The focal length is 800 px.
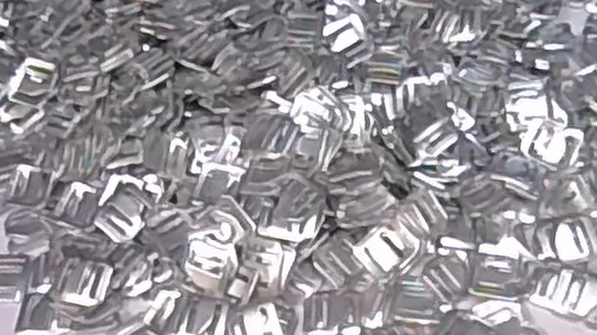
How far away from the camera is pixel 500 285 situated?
0.467m

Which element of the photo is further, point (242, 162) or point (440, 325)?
point (242, 162)

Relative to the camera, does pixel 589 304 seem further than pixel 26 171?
No

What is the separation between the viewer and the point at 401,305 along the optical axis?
1.548 feet

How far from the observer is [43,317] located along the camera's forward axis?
0.489m

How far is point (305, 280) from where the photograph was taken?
0.491m

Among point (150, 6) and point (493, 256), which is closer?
point (493, 256)

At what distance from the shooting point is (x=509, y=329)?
17.83 inches

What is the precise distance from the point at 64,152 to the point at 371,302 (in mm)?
237

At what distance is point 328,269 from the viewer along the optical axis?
1.586ft

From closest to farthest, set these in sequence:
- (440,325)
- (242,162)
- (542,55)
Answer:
(440,325), (242,162), (542,55)

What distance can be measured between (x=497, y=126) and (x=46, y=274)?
31.1 cm

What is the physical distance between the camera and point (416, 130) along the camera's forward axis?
0.510 metres

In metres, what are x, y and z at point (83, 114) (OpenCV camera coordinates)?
(-0.150, -0.037, 0.557)

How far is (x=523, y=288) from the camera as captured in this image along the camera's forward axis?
0.466 metres

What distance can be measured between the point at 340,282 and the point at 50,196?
0.206 m

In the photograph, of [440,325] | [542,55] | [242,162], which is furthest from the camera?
[542,55]

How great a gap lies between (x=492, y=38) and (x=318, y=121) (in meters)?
0.169

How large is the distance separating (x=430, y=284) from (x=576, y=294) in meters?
0.085

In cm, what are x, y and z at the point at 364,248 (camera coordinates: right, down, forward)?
(4.1, 5.0, 49.1)

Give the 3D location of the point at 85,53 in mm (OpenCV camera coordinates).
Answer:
(-154, -82, 578)

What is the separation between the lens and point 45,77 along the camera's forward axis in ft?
1.878

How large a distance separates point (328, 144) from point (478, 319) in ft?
0.449
